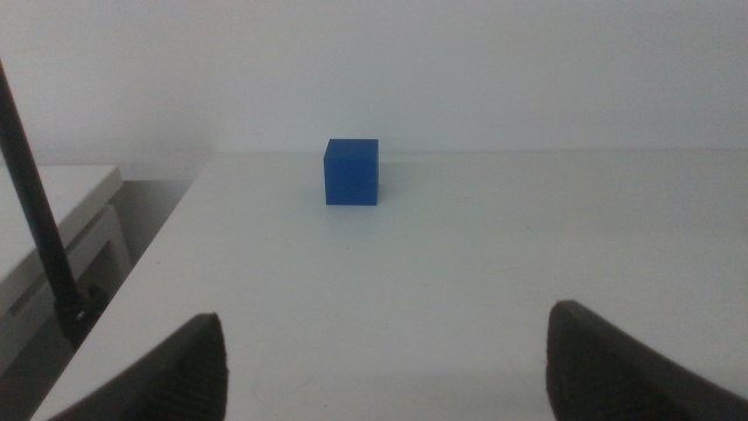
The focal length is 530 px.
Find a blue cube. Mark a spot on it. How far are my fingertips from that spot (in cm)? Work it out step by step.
Where the fingertips would meet: at (396, 340), depth ≈ 11.9 cm
Blue cube: at (352, 156), depth ≈ 51.0 cm
Forward = object depth − fingertip depth = 51.0 − 11.9 = 39.1 cm
Right of the fingertips ≈ -3.0 cm
Down from the fingertips ≈ -8.4 cm
Total distance = √(forward² + right² + down²) = √(39.1² + (-3.0)² + (-8.4)²) = 40.1 cm
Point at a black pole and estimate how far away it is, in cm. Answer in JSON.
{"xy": [76, 310], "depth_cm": 46.1}
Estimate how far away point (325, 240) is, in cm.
48.1
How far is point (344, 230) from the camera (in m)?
0.49
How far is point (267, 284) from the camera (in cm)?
42.4
